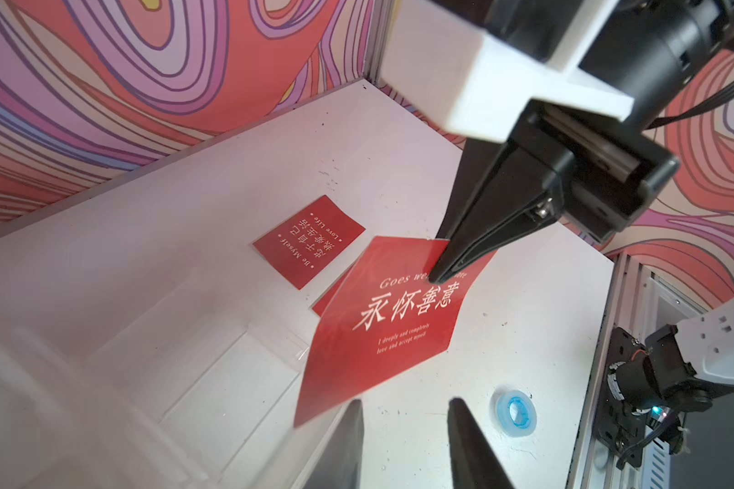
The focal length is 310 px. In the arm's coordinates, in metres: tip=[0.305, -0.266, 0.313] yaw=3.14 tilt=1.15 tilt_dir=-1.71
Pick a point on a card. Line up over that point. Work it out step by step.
Card: at (300, 247)
Going straight down, the gripper lands at: (325, 475)
Error right in the picture ~ -0.077 m
Error up in the picture ~ 0.262 m
Picture right, in the arm's axes = (cos(yaw), sin(yaw)) = (cos(3.14), sin(3.14)) = (-1.000, 0.002)
Picture up, in the arm's axes = (-sin(yaw), cos(yaw)) = (-0.002, -1.000)
Move = error right * picture right + error up * picture up = -0.077 * (-1.000, 0.002) + 0.262 * (-0.002, -1.000) = (0.076, -0.262) m
New position = tip + move = (0.305, -0.266) + (0.076, -0.262) = (0.381, -0.528) m
Distance to move = sqrt(0.076**2 + (-0.262)**2) = 0.273 m
Lined up to begin with (within 0.02 m)? 0.273 >= 0.02, so no
